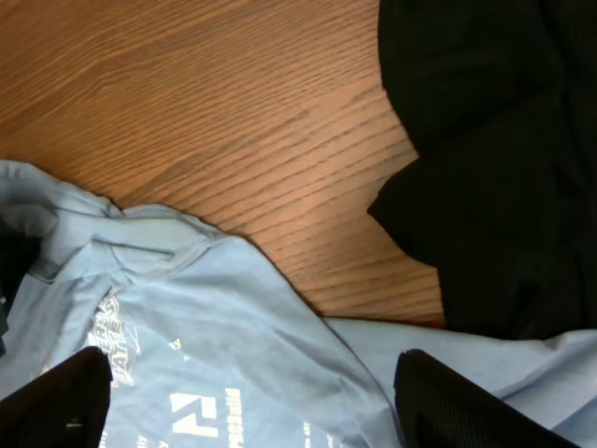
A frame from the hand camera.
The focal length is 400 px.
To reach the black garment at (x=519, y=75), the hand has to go right.
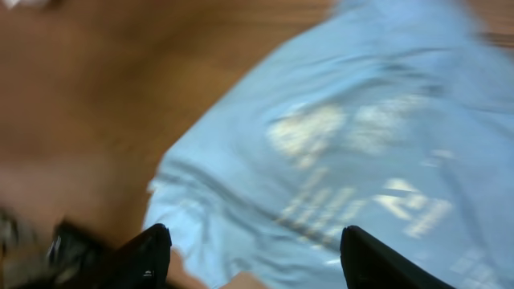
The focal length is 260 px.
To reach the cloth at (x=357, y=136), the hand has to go right.
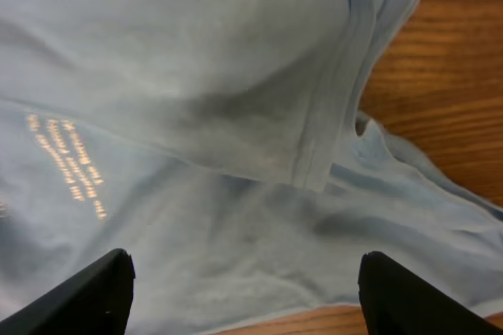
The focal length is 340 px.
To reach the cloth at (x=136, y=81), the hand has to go left.
